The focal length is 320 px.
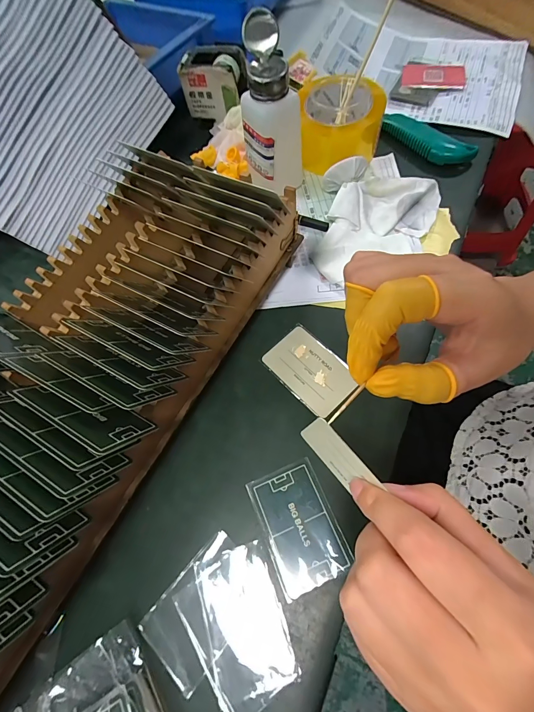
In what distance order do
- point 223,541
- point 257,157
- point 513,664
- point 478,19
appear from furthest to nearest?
point 478,19
point 257,157
point 223,541
point 513,664

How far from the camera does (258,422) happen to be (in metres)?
0.296

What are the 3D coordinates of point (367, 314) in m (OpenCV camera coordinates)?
(0.049, -0.020, 0.155)

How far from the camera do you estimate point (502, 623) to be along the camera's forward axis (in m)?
0.107

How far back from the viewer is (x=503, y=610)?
109 mm

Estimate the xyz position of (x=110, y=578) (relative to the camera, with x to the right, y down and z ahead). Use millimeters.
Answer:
(-124, 175, 252)

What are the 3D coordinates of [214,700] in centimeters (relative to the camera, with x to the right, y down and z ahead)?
(-3.5, 23.3, 21.6)

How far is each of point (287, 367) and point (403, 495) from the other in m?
0.175

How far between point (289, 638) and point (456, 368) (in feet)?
0.717

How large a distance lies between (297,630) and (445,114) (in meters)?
0.597

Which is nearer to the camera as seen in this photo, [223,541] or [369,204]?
[223,541]

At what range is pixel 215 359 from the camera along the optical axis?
0.985ft

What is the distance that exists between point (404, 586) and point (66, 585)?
245 mm

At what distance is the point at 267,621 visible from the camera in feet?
0.764

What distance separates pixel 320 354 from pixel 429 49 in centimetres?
54.4

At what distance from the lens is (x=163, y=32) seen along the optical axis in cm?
47.2

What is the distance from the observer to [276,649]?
0.734 ft

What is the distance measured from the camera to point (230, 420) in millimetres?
299

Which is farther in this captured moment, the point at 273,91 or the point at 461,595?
the point at 273,91

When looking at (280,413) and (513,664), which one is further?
(280,413)

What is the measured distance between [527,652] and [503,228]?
59.69 inches

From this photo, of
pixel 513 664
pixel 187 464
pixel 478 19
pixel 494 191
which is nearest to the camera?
pixel 513 664

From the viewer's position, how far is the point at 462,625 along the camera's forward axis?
0.363ft
